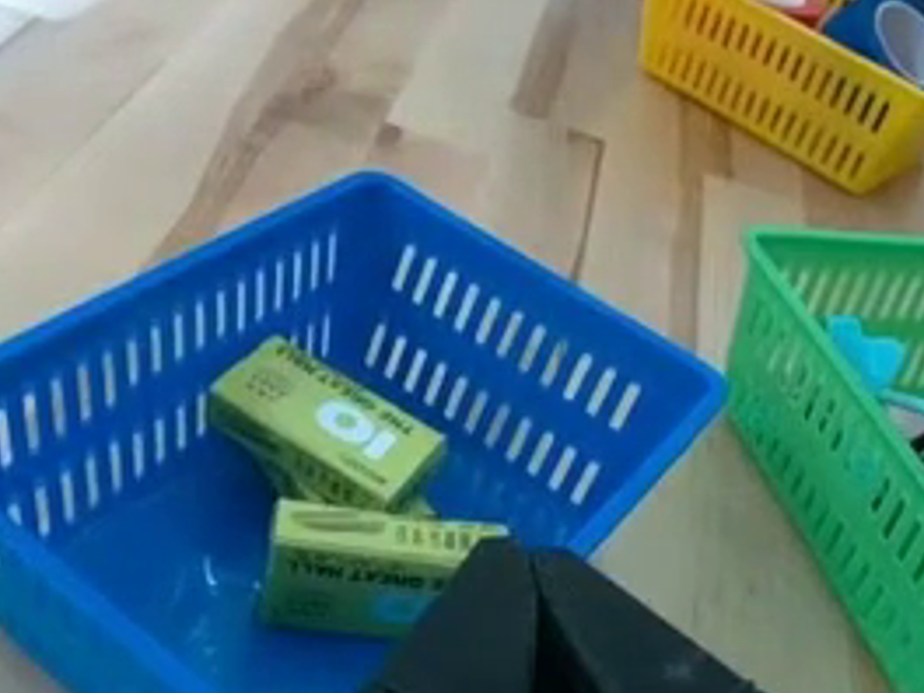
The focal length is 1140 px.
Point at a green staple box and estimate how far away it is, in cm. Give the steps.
Location: (337, 449)
Edge pixels: (226, 378), (411, 491)
Span in the image = √((411 − 226)² + (491 − 378)²) = 217 px
Actual span ≈ 5.6 cm
Depth = focal length × actual span ÷ span in the image = 1140 × 5.6 ÷ 217 = 29.4 cm
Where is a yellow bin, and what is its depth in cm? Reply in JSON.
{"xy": [859, 124], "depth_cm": 48.8}
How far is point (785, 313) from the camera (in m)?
0.33
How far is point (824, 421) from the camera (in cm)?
31.6
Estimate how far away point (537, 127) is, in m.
0.48
